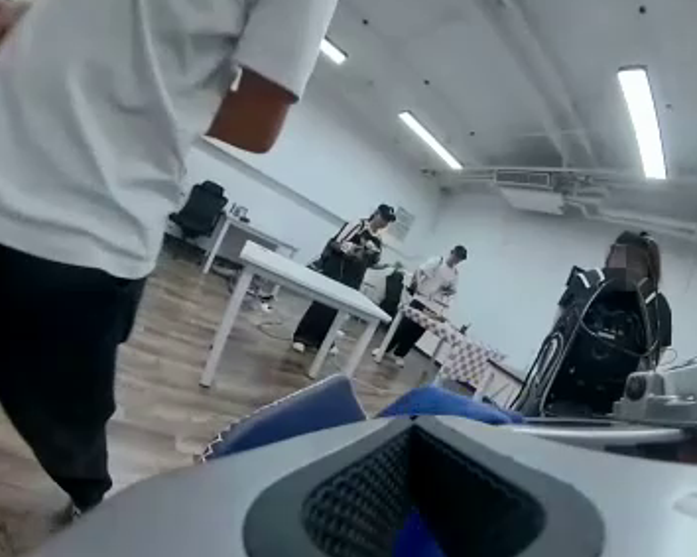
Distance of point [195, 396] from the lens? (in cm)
roughly 142.5 cm
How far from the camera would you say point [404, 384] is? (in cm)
roughly 297.0 cm
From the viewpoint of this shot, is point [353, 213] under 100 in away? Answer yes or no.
no
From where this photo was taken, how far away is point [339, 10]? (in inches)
roughly 108.1 in
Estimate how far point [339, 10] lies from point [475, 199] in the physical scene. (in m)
roughly 3.655 m
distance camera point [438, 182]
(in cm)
roughly 540.1 cm
